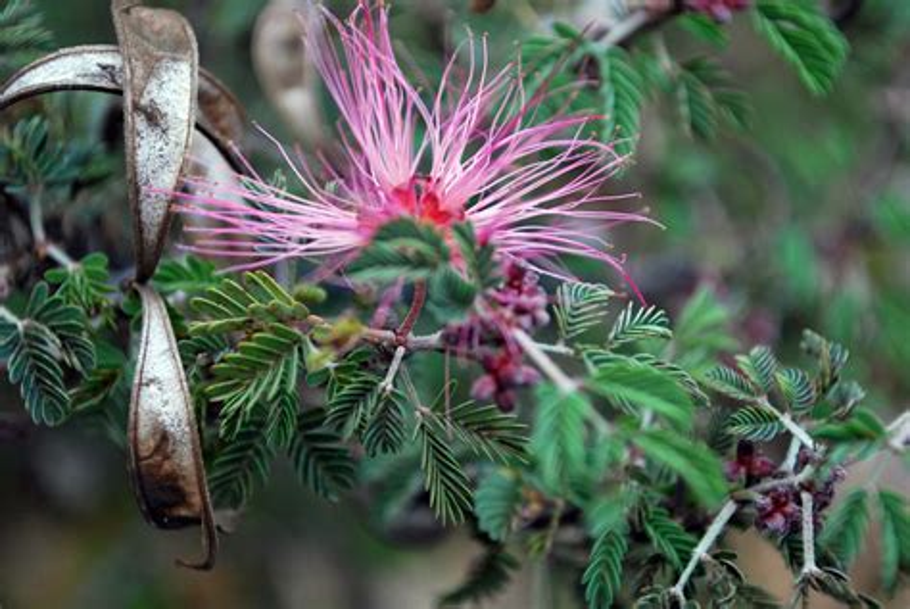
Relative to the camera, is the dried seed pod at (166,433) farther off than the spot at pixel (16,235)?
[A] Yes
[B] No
[B]
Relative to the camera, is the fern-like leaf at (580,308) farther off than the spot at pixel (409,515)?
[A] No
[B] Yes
[A]
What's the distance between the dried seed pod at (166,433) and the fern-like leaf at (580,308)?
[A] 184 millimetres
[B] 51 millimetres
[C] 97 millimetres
[B]
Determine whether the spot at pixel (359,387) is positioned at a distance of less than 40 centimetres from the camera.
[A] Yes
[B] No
[A]
